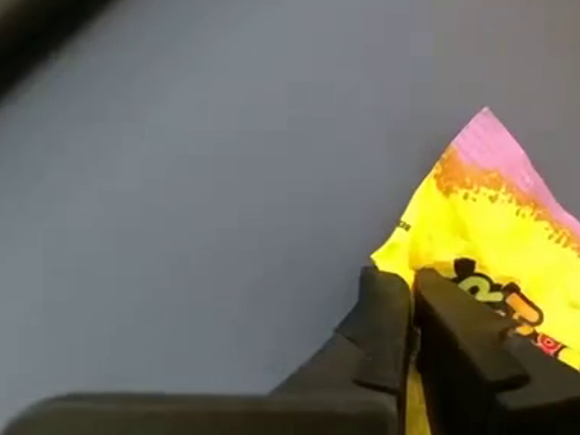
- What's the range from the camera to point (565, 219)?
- 4.1 inches.
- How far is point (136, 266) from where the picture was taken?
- 4.3 inches.
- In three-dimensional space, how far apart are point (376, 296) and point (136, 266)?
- 2.0 inches.
